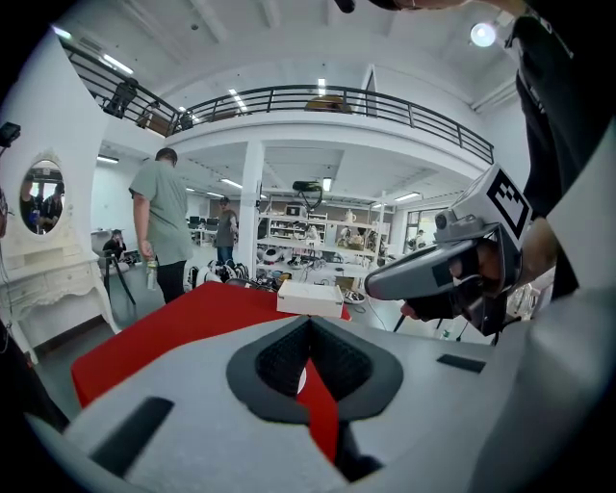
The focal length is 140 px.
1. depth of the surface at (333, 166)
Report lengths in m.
About 3.358m.
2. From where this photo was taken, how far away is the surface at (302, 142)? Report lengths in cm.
About 198.4cm.
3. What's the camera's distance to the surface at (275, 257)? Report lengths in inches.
About 97.2in.
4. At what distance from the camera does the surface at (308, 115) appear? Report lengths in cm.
About 175.6cm.
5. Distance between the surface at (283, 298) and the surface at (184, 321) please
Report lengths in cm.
About 35.7cm.
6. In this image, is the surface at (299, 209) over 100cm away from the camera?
Yes.
